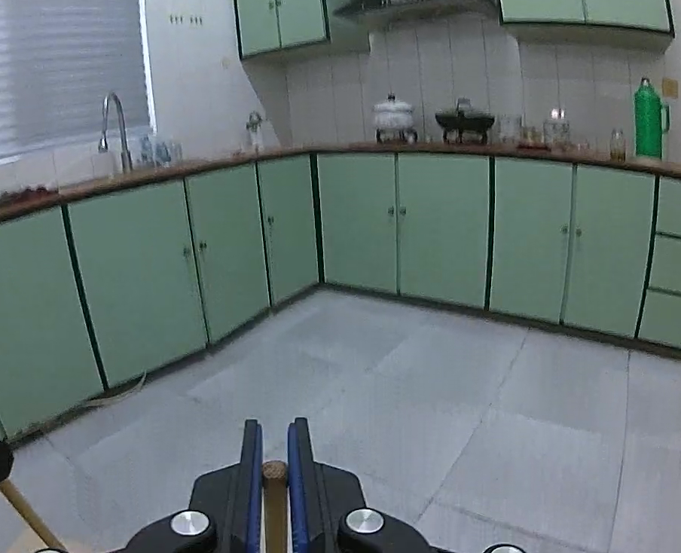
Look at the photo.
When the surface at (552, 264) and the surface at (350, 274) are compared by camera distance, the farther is the surface at (350, 274).
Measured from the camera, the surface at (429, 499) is 1.05 meters away.
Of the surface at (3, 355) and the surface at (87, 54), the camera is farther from the surface at (87, 54).
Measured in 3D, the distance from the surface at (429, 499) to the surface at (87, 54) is 2.18 meters.
